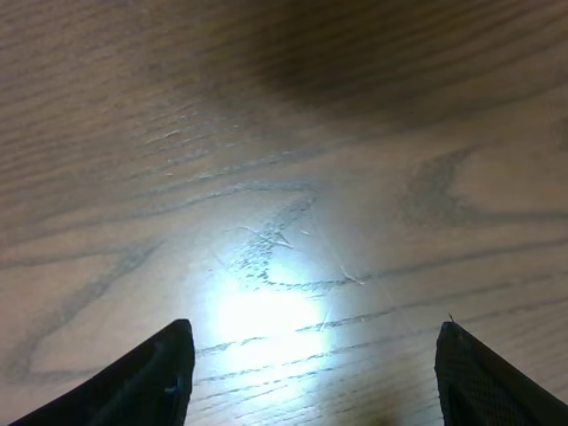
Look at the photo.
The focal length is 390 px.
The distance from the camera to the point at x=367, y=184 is 18 centimetres.
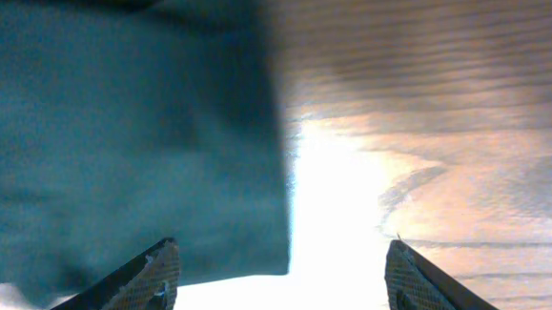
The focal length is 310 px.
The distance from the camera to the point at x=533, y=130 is 16 centimetres.
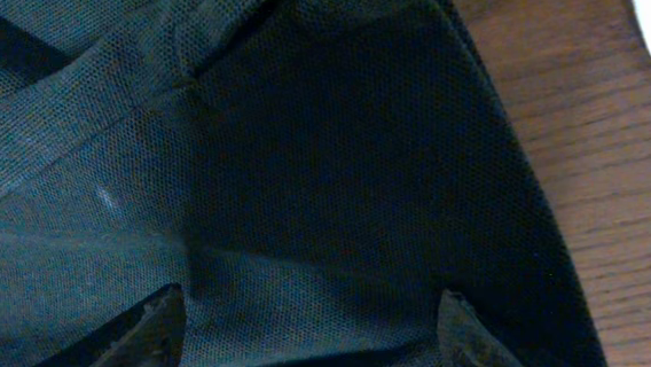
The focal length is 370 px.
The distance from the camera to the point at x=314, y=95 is 9 centimetres.
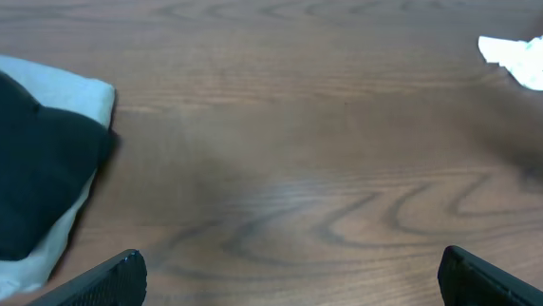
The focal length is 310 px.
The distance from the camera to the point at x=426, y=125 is 50 centimetres.
